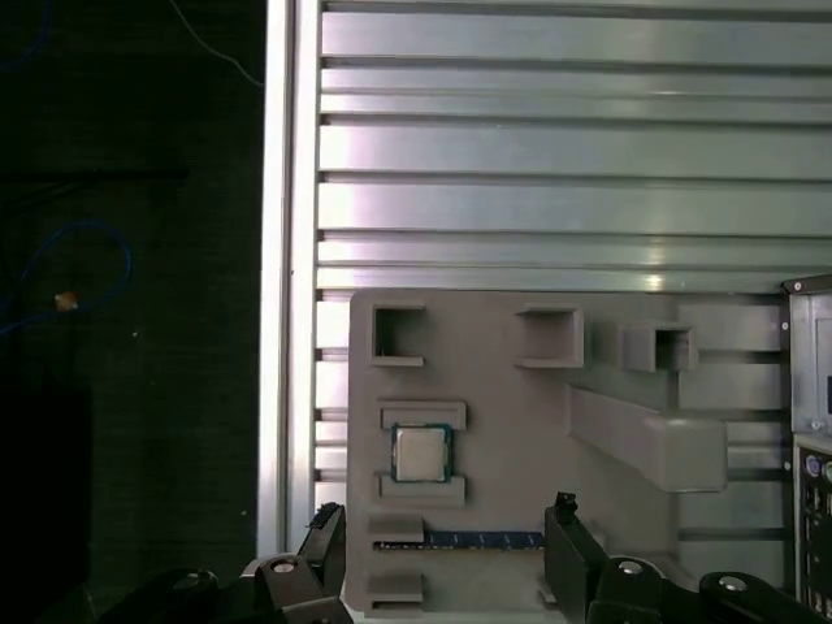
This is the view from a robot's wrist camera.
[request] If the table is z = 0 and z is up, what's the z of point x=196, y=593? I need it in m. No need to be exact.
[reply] ~0.25 metres
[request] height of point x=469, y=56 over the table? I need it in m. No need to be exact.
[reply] ~0.00 metres
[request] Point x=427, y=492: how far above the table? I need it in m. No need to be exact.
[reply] ~0.02 metres
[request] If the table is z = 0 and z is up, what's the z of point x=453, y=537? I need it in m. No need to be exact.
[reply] ~0.02 metres
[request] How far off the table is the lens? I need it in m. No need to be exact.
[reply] ~0.35 metres
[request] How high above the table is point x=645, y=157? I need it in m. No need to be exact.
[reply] ~0.00 metres
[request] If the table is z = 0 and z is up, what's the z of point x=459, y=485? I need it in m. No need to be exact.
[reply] ~0.02 metres
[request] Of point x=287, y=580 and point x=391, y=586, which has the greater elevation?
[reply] Point x=287, y=580
